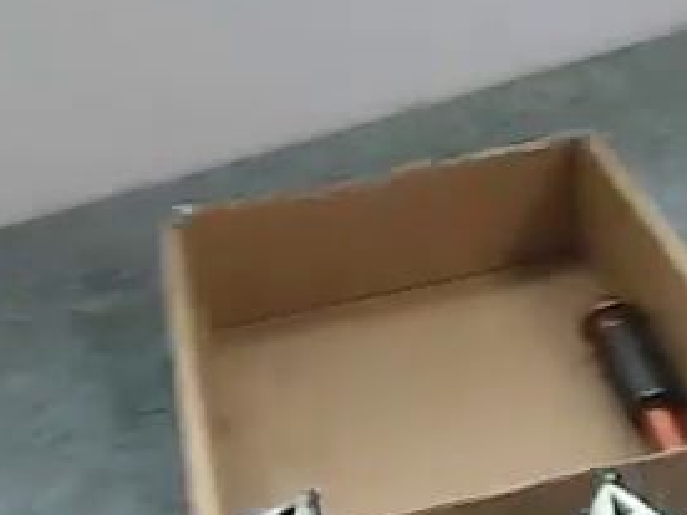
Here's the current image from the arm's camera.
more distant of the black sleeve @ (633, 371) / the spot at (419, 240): spot at (419, 240)
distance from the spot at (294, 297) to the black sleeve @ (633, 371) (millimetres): 127
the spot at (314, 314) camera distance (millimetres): 407
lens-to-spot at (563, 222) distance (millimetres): 406
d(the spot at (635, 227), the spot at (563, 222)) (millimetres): 58
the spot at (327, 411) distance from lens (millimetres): 365
